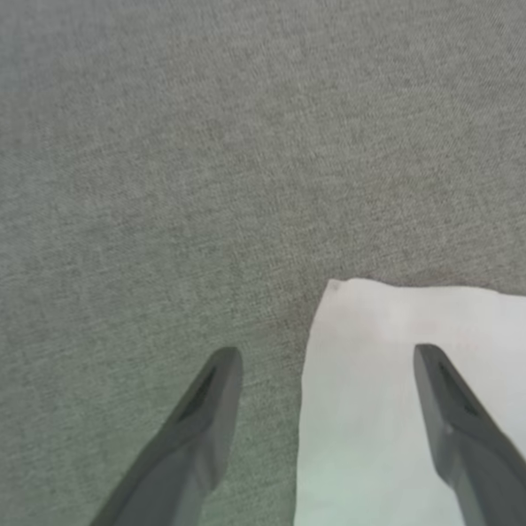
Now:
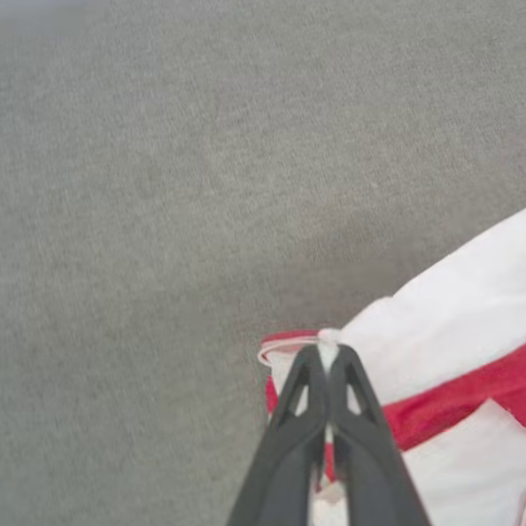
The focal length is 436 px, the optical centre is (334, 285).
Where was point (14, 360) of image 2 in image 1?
out of view
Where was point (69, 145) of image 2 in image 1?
out of view
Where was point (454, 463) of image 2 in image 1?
out of view
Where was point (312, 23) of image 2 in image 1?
[432, 95]
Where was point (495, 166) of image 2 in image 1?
out of view
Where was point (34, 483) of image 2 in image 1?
out of view
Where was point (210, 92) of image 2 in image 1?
[222, 248]
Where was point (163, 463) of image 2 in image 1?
out of view
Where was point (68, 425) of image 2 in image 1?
out of view
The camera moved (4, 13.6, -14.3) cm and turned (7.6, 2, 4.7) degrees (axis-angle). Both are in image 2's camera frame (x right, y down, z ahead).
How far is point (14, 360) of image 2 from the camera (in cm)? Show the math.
In image 1: out of view, so can't triangulate
Depth by eye ≈ 23.3 cm
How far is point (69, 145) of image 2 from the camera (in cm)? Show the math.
In image 1: out of view, so can't triangulate
Depth by eye ≈ 26.8 cm
